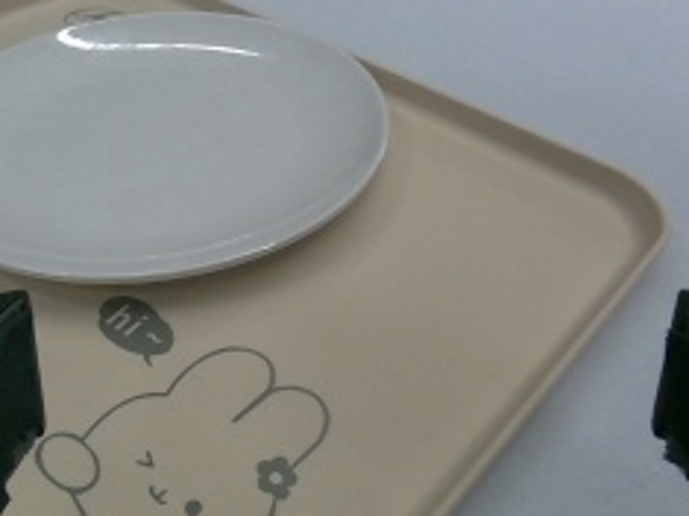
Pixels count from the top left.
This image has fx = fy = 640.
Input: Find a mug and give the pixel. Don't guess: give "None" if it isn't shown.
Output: None
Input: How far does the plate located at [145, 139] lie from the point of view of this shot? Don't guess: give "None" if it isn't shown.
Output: 11.2 in
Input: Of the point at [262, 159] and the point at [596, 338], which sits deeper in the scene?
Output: the point at [262, 159]
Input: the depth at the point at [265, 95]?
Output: 12.4 in
